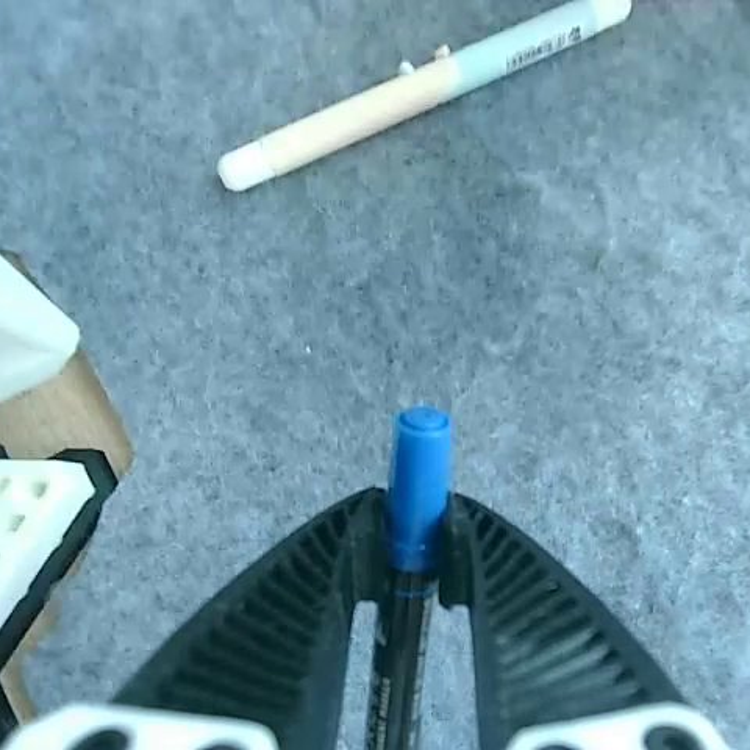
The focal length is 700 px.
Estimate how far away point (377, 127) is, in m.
0.217
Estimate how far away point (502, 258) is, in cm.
21.9
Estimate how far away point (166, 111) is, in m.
0.221
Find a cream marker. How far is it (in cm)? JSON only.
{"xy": [422, 94], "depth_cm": 21.6}
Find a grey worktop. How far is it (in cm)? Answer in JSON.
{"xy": [608, 392], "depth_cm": 21.3}
